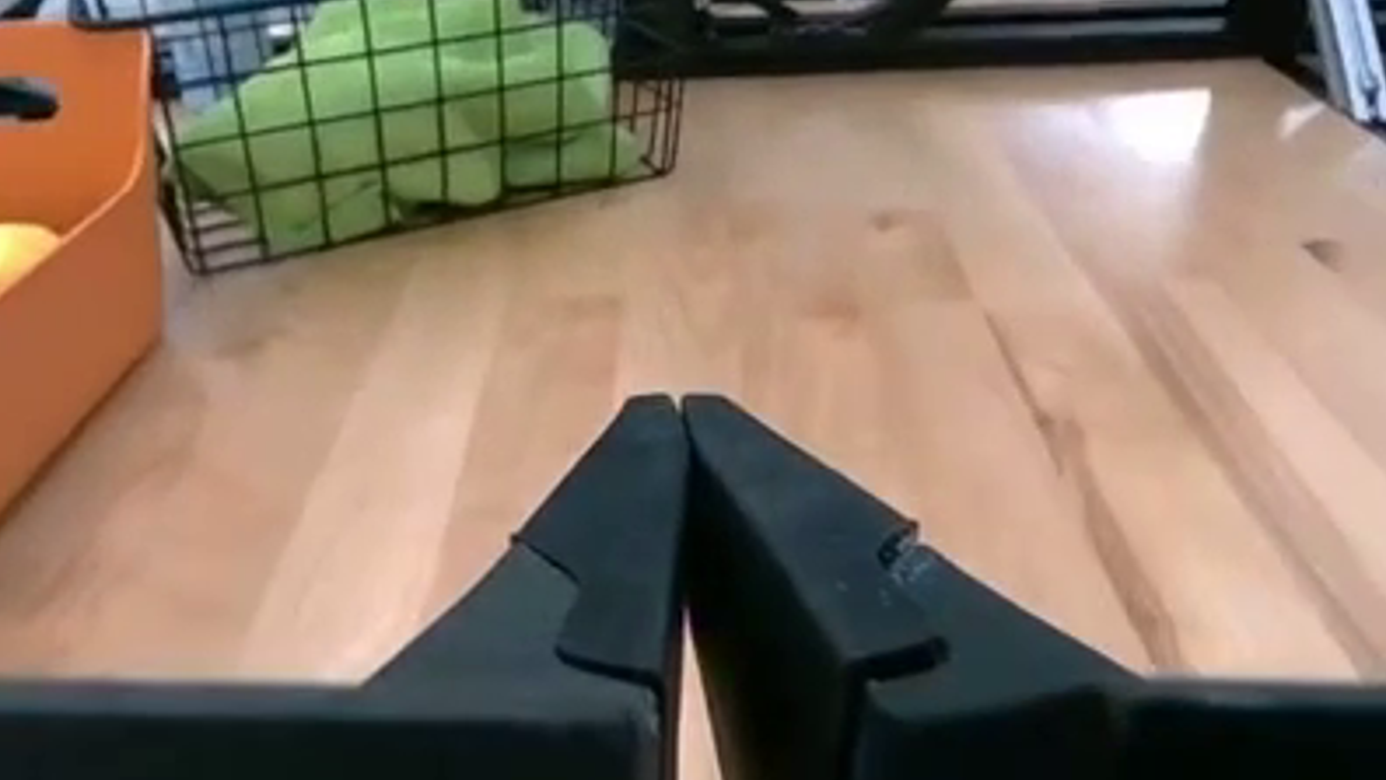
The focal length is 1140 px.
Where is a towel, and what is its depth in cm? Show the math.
Location: (432, 106)
Opposite edges: (182, 141), (605, 44)
Size in pixels = sqrt((605 - 182)^2 + (141 - 44)^2) = 434 px
Actual size: about 19.6 cm
Depth = focal length * actual size / size in pixels = 1140 * 19.6 / 434 = 51.5 cm
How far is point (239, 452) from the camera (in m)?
0.397
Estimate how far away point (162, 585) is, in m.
0.338
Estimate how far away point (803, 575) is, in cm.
7.1
